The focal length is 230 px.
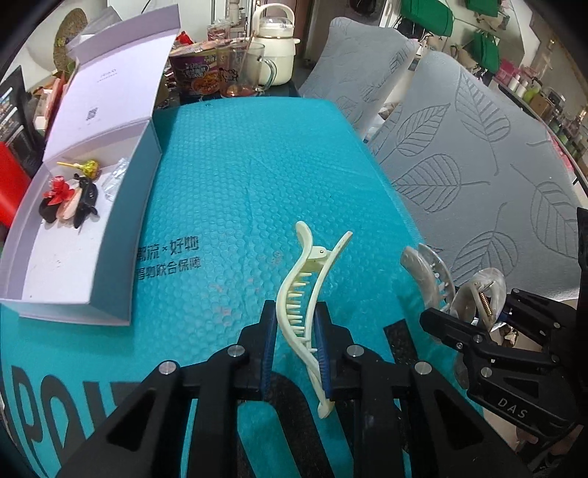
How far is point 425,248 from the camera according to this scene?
0.155 m

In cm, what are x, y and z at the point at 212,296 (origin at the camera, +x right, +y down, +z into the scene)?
(-6.5, 3.8, 17.2)

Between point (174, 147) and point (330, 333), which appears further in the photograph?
point (174, 147)

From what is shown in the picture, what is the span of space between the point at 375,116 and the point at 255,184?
0.465m

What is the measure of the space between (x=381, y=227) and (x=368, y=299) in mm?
80

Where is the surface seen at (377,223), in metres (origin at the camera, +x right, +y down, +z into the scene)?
(0.088, -0.026, 0.222)

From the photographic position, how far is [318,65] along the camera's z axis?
609mm

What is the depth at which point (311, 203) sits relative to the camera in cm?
22.6

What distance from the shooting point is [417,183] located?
1.031 ft

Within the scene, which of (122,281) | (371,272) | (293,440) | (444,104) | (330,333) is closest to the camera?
(330,333)

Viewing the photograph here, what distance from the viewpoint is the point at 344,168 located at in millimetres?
254

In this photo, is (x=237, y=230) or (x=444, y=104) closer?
(x=237, y=230)

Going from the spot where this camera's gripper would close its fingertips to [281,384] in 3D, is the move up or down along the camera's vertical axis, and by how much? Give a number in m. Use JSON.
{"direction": "down", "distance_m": 0.066}

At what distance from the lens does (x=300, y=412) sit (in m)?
0.136

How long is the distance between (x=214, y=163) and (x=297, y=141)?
10.9cm

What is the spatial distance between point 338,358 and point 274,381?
96 millimetres

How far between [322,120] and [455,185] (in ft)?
0.732

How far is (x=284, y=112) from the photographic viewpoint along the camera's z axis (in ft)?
0.971

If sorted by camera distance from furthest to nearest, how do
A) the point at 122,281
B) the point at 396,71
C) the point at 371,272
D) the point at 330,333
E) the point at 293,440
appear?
the point at 396,71
the point at 371,272
the point at 122,281
the point at 293,440
the point at 330,333

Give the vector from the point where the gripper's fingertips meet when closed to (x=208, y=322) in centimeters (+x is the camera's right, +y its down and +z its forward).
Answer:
(-6.6, 2.3, 3.1)

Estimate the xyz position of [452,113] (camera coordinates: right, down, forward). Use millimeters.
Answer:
(252, -213, 240)

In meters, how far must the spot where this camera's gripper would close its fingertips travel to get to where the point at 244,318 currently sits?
0.056

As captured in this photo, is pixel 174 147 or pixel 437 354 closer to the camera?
pixel 437 354

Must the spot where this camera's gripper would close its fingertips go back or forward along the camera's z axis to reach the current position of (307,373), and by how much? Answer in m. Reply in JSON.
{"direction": "forward", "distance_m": 0.022}

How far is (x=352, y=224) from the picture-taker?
0.219 m

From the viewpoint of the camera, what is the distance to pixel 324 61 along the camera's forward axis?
1.915 feet

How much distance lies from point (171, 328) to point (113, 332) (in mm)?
62
